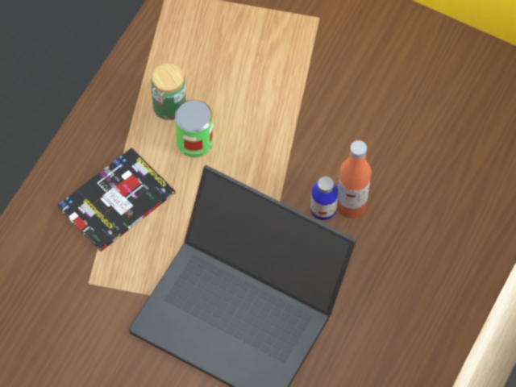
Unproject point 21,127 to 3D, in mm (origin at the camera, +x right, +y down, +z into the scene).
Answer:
(-610, -169, 4573)

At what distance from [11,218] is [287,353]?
24.10 inches

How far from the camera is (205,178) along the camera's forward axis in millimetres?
3341

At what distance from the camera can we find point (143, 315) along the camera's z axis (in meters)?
3.377

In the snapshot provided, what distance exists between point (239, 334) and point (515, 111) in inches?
29.61

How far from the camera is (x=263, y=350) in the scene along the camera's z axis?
3346 mm

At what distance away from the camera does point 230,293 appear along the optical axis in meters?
3.400

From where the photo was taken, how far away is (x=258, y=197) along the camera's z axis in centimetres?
330.7

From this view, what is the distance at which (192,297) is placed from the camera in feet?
11.140

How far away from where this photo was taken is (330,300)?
335.7 centimetres

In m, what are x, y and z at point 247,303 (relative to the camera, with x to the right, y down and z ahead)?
(-0.021, 0.210, 3.391)

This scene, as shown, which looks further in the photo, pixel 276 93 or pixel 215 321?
pixel 276 93

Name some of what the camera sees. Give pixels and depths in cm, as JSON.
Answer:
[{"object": "bottle", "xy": [324, 198], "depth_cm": 342.1}, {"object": "book", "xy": [116, 199], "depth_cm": 349.3}]

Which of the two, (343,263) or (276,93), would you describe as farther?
(276,93)

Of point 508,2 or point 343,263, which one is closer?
point 343,263

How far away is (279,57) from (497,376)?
2.671 ft

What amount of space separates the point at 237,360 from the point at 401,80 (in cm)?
71.1

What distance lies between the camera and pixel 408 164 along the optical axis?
3.552m
